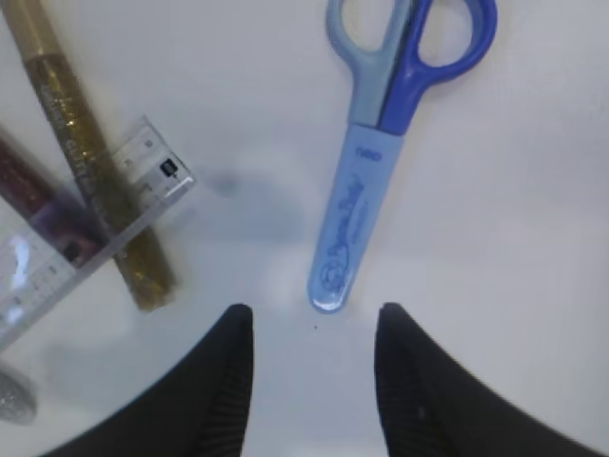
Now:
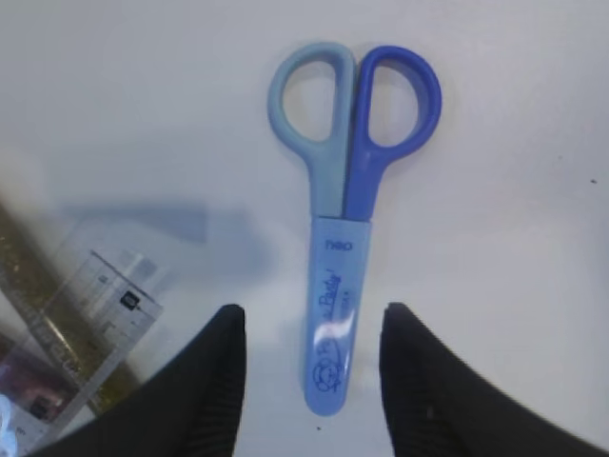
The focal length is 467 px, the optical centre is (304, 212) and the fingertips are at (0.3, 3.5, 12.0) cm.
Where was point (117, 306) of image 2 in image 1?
[157, 170]
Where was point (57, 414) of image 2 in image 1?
[85, 261]
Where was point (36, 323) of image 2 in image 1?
[83, 173]
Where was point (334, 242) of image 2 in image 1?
[364, 150]
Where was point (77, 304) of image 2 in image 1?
[123, 163]
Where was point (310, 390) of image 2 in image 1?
[315, 284]
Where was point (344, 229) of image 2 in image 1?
[377, 140]
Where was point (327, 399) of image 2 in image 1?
[329, 296]
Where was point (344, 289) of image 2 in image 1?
[365, 198]
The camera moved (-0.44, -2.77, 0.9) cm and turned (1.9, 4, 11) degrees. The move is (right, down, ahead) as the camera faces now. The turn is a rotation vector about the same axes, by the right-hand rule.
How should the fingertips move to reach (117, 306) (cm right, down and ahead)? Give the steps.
In image 1: (157, 170)
Lens distortion: small
With the camera's turn undone = (157, 170) rotated by (-1.9, -4, -11) degrees = (117, 217)
Shift in y = 217 - 306 = -89 px
Pixels from centre = 217 - 212 = 5 px
Depth = (focal length * move down - pixels from centre * move ahead) / shift = (467 * (-2.77) - 5 * 0.9) / (-89) = (-1293.59 - 4.5) / (-89) = -1298.09 / (-89) = 14.6 cm
Right of the camera = (x - centre x) * depth / focal length = (117 - 304) * 14.6 / 467 = -5.8 cm
Down from the camera = (y - centre y) * depth / focal length = (306 - 212) * 14.6 / 467 = 2.9 cm
Offset = (right, down, depth) - fingertips = (-5.8, 2.9, 14.6) - (0.3, 3.5, 12.0) = (-6.1, -0.6, 2.6) cm
Between the fingers? no
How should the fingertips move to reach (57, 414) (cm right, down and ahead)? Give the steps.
In image 1: (85, 261)
Lens distortion: small
With the camera's turn undone = (85, 261) rotated by (-1.9, -4, -11) degrees = (58, 325)
Shift in y = 325 - 414 = -89 px
Pixels from centre = 325 - 212 = 113 px
Depth = (focal length * move down - pixels from centre * move ahead) / shift = (467 * (-2.77) - 113 * 0.9) / (-89) = (-1293.59 - 101.7) / (-89) = -1395.29 / (-89) = 15.7 cm
Right of the camera = (x - centre x) * depth / focal length = (57 - 304) * 15.7 / 467 = -8.3 cm
Down from the camera = (y - centre y) * depth / focal length = (414 - 212) * 15.7 / 467 = 6.8 cm
Offset = (right, down, depth) - fingertips = (-8.3, 6.8, 15.7) - (0.3, 3.5, 12.0) = (-8.6, 3.3, 3.7) cm
Between the fingers? no
